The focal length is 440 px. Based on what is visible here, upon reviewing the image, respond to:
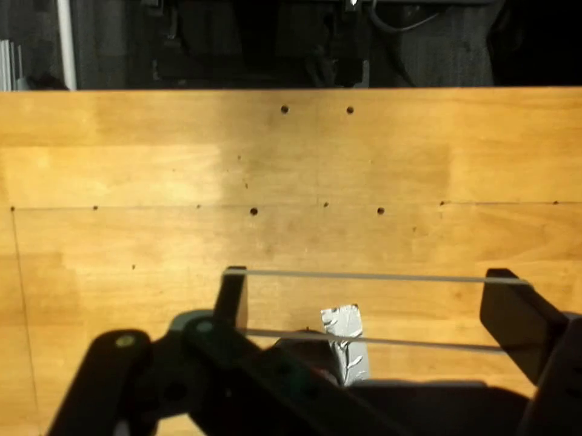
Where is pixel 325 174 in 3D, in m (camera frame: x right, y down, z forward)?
(0.043, -0.055, 0.559)

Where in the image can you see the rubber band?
[362, 275]

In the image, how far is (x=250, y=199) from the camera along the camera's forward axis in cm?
55.9

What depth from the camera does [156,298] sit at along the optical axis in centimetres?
56.4

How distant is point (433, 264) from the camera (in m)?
0.57

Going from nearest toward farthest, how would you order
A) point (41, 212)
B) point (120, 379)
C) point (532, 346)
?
point (120, 379)
point (532, 346)
point (41, 212)

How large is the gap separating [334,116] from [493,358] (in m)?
0.38

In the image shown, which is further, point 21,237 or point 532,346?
point 21,237

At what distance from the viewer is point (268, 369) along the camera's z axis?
0.299 feet

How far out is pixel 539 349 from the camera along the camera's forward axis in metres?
0.13

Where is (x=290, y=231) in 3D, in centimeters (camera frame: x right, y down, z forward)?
(-0.1, 1.7, 56.2)

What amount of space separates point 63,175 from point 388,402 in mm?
556

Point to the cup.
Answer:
(304,352)

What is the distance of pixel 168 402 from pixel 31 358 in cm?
56.7

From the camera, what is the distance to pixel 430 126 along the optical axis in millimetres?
558

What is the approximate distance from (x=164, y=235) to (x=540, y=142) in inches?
19.12

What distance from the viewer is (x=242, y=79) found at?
1.40 m

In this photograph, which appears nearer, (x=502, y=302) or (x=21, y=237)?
(x=502, y=302)

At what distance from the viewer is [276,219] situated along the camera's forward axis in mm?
560
